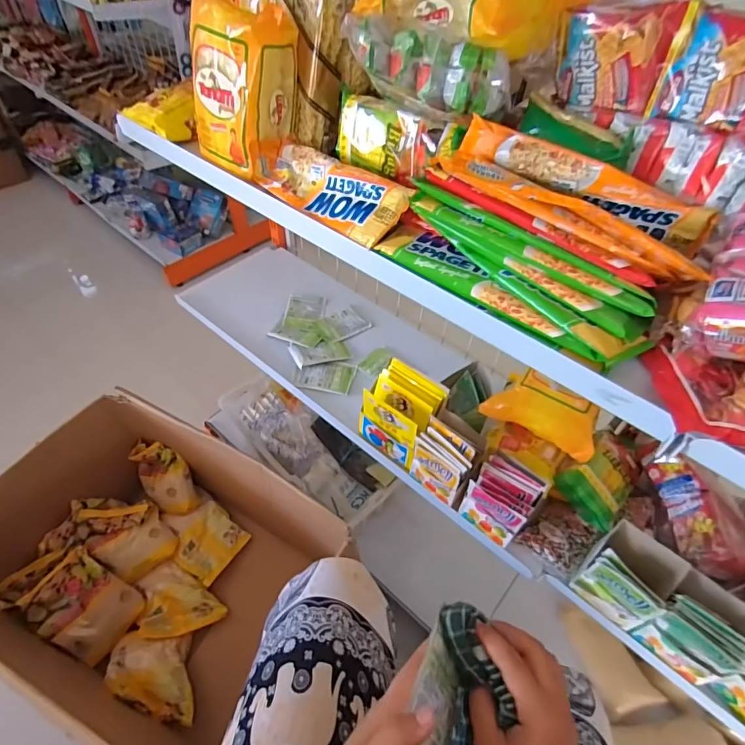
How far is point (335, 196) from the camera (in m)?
0.516
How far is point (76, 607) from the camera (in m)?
0.885
